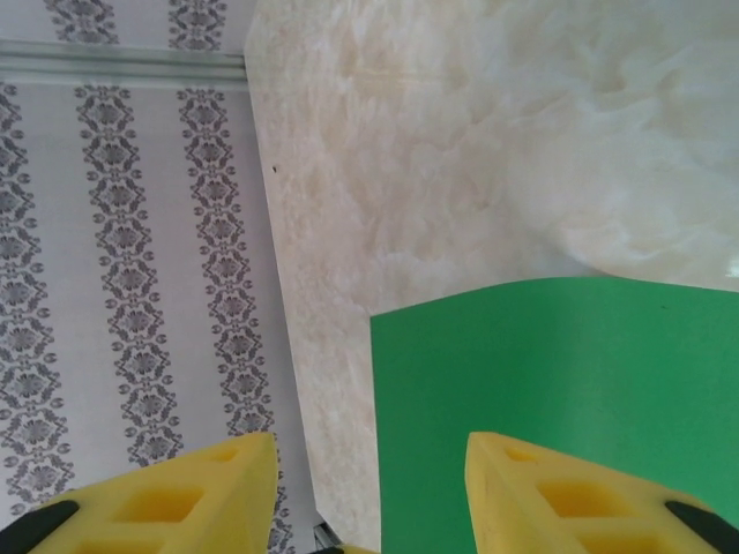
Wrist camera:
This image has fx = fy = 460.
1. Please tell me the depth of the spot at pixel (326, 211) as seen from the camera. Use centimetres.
The camera is separated from the spot at pixel (326, 211) by 44.4cm.
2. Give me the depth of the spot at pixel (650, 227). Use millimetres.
From where the picture was taken, the spot at pixel (650, 227) is about 162mm away.
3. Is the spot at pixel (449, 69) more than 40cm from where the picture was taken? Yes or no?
no
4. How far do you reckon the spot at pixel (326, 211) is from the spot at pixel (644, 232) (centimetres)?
The vector from the spot at pixel (326, 211) to the spot at pixel (644, 232) has a length of 31.8cm.
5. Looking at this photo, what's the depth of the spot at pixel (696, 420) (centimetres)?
The estimated depth of the spot at pixel (696, 420) from the camera is 15.4cm.
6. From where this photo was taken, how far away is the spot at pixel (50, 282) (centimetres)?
The estimated depth of the spot at pixel (50, 282) from the camera is 53.6cm.
